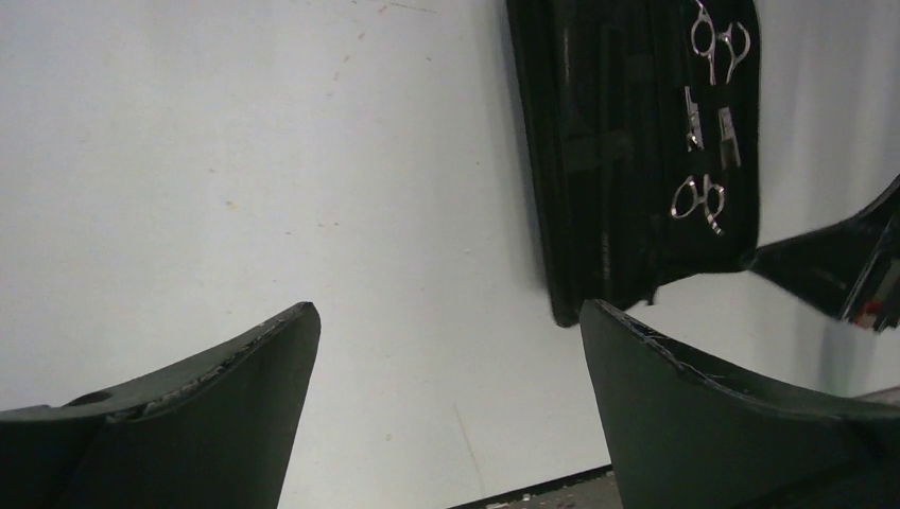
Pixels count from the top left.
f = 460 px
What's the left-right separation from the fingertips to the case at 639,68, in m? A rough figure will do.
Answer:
0.13 metres to the right
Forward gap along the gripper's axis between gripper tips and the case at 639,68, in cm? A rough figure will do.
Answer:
21 centimetres
